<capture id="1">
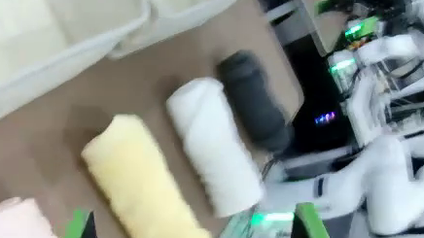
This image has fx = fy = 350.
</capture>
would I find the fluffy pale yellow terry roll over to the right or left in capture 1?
left

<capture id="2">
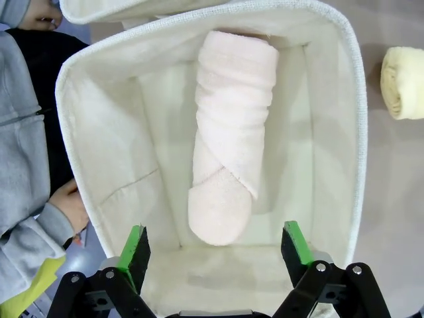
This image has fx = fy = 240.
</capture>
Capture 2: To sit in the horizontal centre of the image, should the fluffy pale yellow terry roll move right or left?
left

